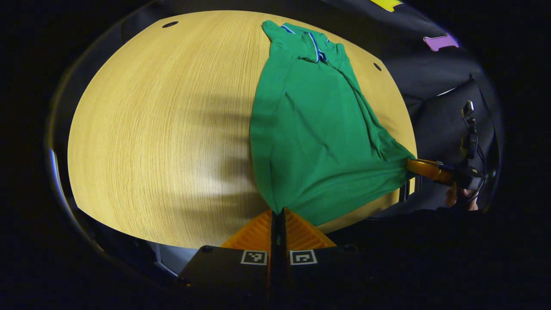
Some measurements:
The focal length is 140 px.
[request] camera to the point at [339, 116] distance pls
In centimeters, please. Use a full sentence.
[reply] In this image, the depth of the point at [339, 116] is roughly 22.0 centimeters.
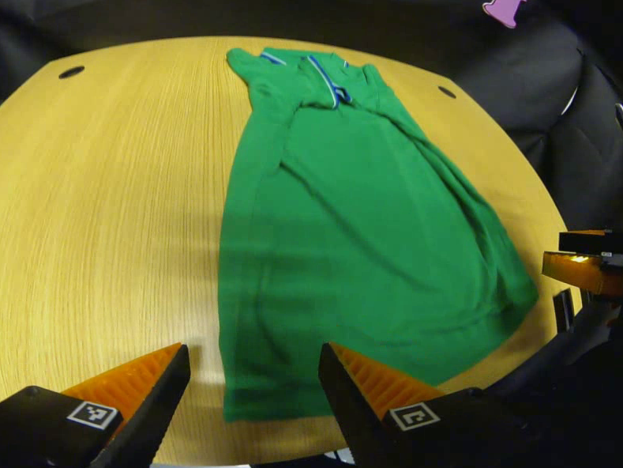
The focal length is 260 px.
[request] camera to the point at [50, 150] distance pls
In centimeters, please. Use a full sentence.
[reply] In this image, the depth of the point at [50, 150] is roughly 14.3 centimeters.
